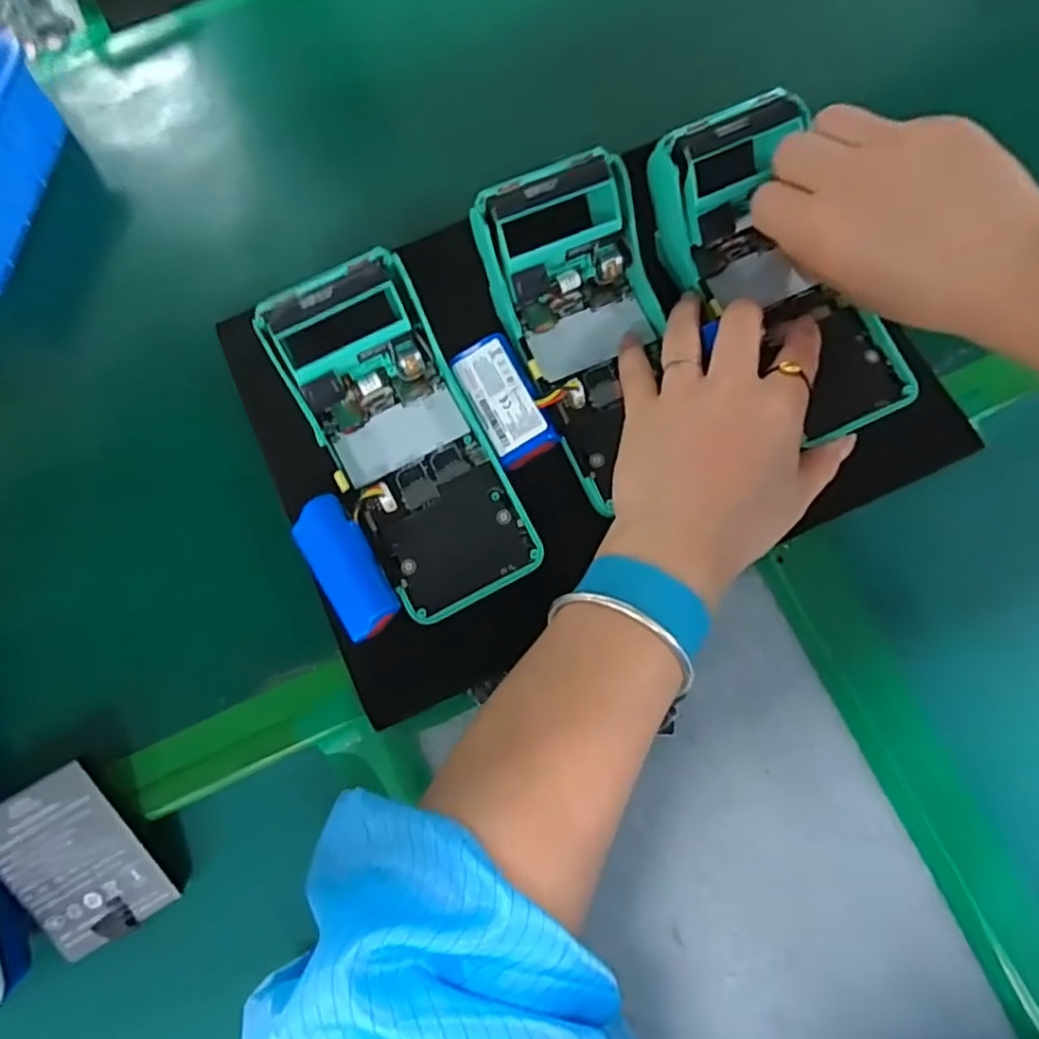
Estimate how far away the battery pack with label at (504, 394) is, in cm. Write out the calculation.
Endpoints: (473, 345), (533, 458)
True size ~ 6.6 cm
Size in pixels = sqrt((533 - 473)**2 + (458 - 345)**2) = 128 px
Focal length ~ 660 px
Depth = focal length * true size / size in pixels = 660 * 6.6 / 128 = 34.0 cm
